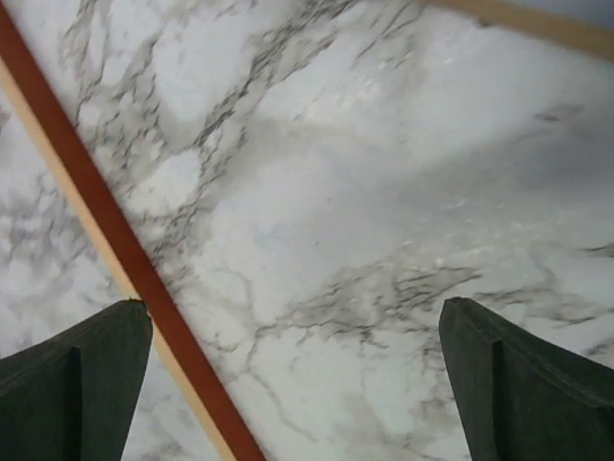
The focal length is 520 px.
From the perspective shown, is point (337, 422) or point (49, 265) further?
point (49, 265)

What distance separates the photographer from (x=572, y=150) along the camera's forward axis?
6.62 inches

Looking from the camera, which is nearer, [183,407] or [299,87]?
[299,87]

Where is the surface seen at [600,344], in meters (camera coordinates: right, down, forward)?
(0.109, 0.042, 0.187)

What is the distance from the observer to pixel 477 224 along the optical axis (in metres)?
0.196

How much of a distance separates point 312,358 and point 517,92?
0.545 feet

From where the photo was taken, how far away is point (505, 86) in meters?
0.172

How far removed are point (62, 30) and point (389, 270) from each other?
215 mm

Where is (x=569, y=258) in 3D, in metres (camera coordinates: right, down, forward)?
(0.094, 0.010, 0.182)

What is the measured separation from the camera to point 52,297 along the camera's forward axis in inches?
15.87

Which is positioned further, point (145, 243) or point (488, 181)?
point (145, 243)

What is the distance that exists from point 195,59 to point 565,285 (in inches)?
7.20

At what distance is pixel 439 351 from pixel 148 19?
0.203m

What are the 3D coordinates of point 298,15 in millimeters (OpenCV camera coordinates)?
(-3, -84, 203)

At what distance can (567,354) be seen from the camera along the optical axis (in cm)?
9.6

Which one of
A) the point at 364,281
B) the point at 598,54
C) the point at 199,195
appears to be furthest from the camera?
the point at 199,195

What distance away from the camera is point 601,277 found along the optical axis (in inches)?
7.02

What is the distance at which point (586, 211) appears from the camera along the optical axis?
0.568 ft

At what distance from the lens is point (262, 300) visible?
0.276 m

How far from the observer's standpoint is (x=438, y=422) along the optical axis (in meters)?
0.243

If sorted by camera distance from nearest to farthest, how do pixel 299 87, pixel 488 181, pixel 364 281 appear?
pixel 488 181
pixel 299 87
pixel 364 281

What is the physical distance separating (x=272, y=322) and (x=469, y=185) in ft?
0.443

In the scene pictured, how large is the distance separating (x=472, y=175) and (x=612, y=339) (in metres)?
0.078
